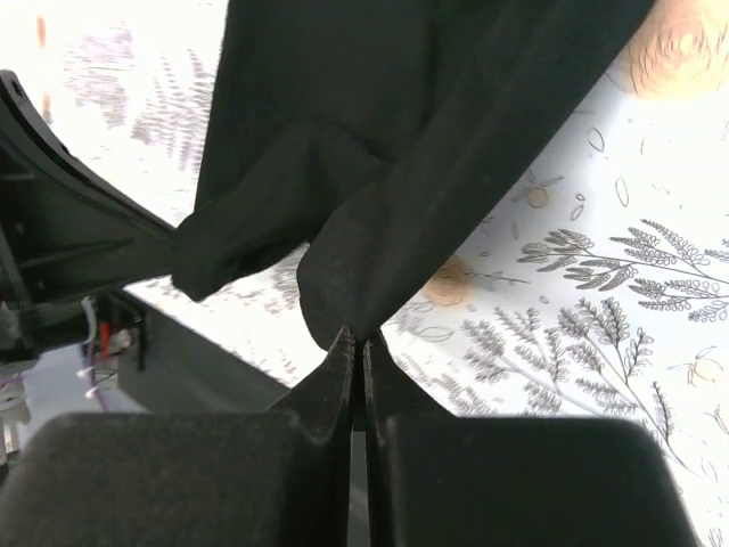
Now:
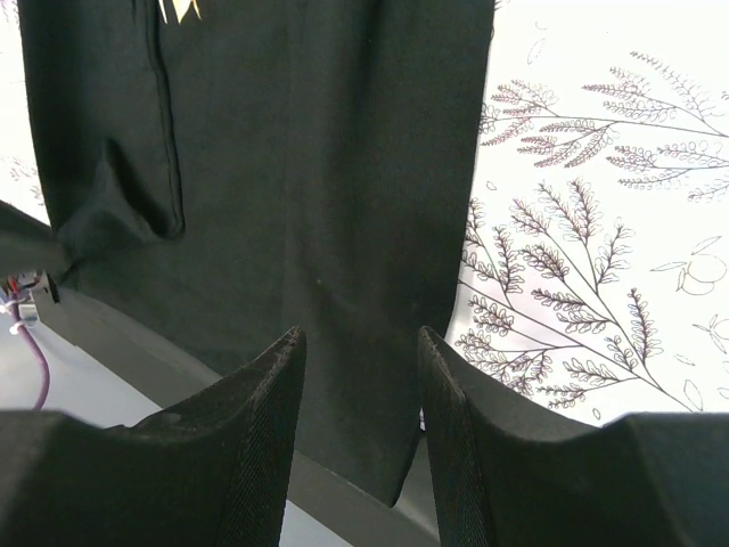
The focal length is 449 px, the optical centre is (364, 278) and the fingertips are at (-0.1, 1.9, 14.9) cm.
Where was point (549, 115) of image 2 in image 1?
[587, 254]
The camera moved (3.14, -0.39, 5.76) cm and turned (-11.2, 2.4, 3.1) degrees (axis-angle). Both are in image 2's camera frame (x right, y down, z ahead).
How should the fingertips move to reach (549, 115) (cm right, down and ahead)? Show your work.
Same point in image 1: (587, 254)
Lens distortion: small
Without the rotation = (587, 254) rotated by (11.2, -2.4, -3.1) degrees = (567, 153)
Disparity in y = 153 - 115 = 38 px
Pixels from centre = 153 - 278 = -125 px
Depth = (focal length * move down - pixels from centre * move ahead) / disparity = (449 * (-0.39) - (-125) * 5.76) / 38 = (-175.11 - (-720)) / 38 = 544.89 / 38 = 14.3 cm
Right of the camera = (x - centre x) * depth / focal length = (549 - 364) * 14.3 / 449 = 5.9 cm
Down from the camera = (y - centre y) * depth / focal length = (115 - 278) * 14.3 / 449 = -5.2 cm
Offset = (right, down, depth) - fingertips = (5.9, -5.2, 14.3) - (-0.1, 1.9, 14.9) = (6.0, -7.1, -0.6) cm
Between the fingers? no
